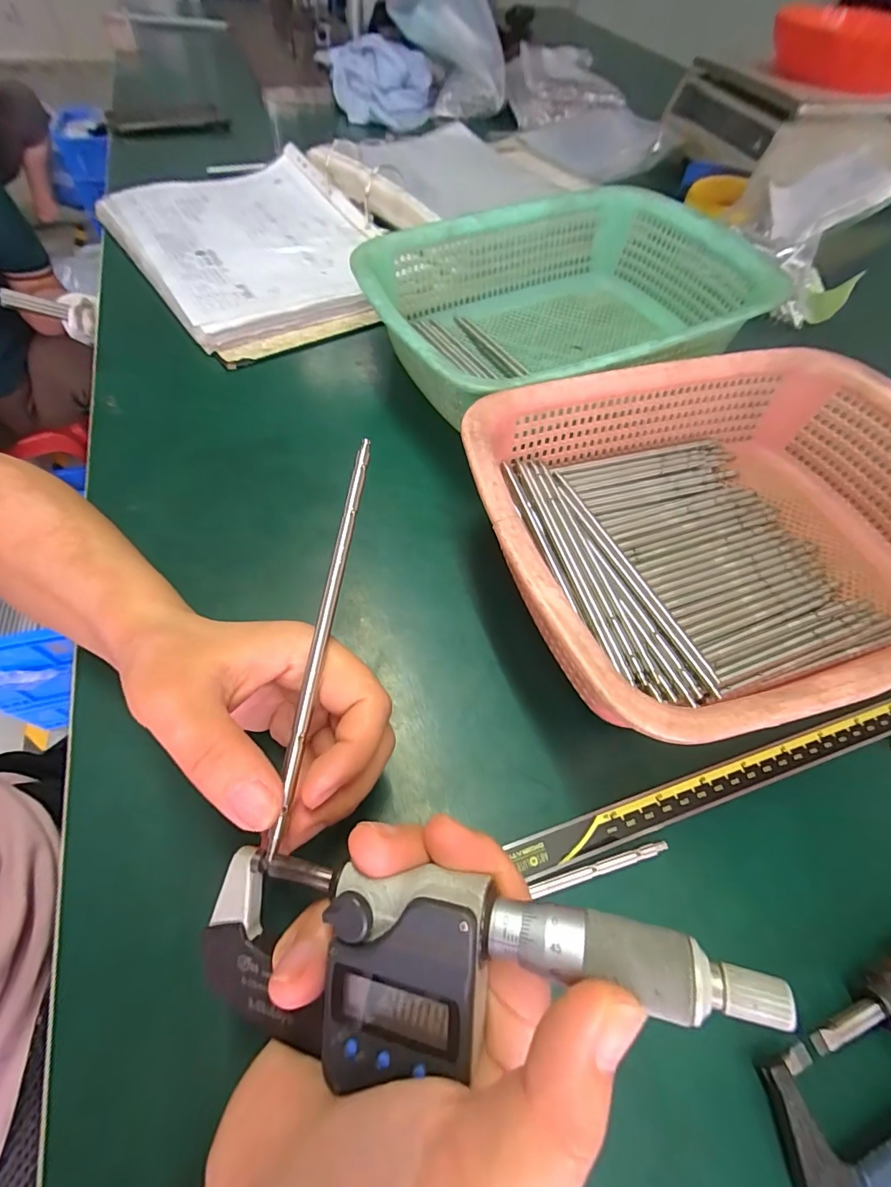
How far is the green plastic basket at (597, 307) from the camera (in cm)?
39.5
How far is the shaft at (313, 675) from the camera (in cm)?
18.1
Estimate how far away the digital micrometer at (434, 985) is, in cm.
12.6
